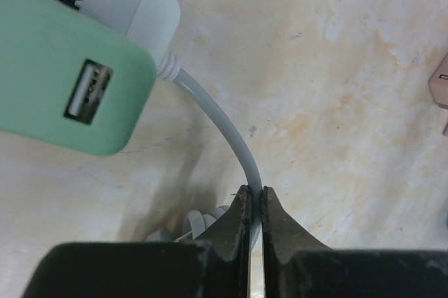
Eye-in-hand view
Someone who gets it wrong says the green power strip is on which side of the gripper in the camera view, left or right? right
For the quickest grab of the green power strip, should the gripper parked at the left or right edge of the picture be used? left
